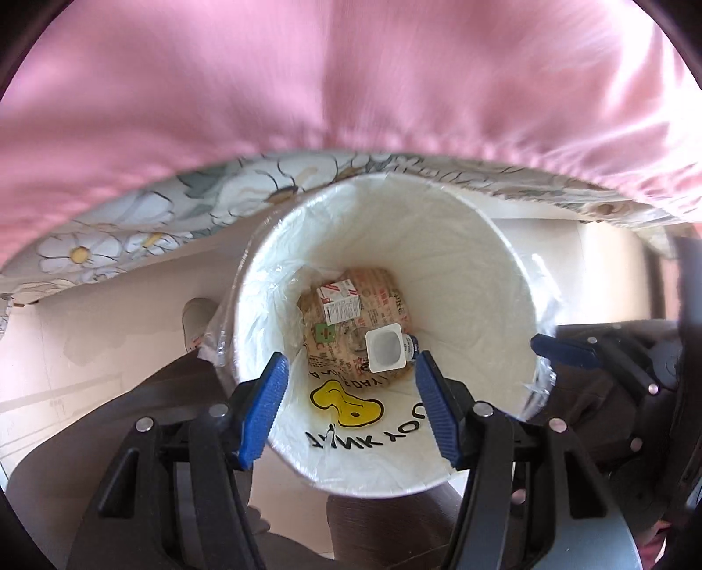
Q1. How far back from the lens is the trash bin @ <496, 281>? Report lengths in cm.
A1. 22.5 centimeters

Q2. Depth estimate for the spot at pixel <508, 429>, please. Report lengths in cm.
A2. 6.4 centimeters

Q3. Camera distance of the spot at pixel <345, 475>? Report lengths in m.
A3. 0.180 meters

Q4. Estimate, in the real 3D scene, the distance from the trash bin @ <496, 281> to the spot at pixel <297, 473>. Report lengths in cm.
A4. 23.2 centimeters

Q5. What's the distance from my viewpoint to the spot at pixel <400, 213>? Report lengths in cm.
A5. 23.8 centimeters

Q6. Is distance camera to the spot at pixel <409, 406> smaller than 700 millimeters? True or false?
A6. true

